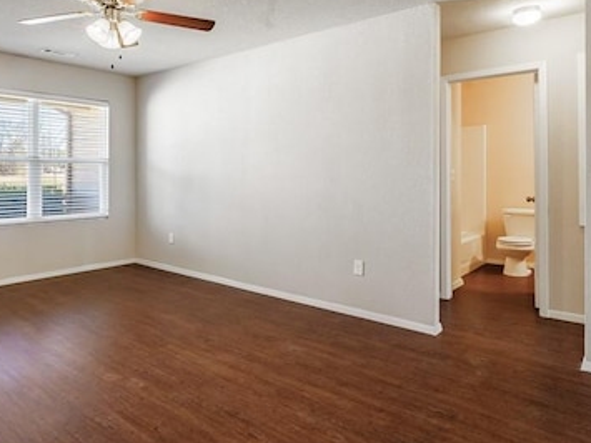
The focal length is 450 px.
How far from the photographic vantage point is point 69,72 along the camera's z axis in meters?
4.85

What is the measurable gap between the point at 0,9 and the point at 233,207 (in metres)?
2.87

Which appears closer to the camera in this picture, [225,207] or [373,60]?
[373,60]

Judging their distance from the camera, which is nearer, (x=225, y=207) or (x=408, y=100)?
(x=408, y=100)

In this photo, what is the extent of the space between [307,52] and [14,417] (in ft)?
11.8

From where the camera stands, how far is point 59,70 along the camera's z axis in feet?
15.5

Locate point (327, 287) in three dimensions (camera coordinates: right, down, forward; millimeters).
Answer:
(244, 571, 4280)

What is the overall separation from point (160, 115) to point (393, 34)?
3058 millimetres

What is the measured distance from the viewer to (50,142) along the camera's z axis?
4.81 metres

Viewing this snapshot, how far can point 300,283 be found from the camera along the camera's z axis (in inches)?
175

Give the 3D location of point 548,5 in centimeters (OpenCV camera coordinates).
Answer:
(191, -169, 374)

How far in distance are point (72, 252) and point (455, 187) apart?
435 cm

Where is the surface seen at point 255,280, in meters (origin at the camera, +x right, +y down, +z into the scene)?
(-0.45, 0.60, 4.79)

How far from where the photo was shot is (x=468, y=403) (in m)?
2.68

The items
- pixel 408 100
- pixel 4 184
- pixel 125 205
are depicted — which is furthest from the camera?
pixel 125 205

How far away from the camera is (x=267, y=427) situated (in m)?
2.29

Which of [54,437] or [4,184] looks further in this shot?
[4,184]

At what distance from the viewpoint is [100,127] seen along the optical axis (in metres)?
5.36

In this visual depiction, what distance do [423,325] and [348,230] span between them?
92cm

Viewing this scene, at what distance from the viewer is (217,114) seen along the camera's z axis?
4.91 meters

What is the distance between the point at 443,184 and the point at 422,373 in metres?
1.99

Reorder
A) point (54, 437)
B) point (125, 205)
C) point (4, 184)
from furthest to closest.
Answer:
point (125, 205), point (4, 184), point (54, 437)

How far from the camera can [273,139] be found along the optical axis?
4.48 metres
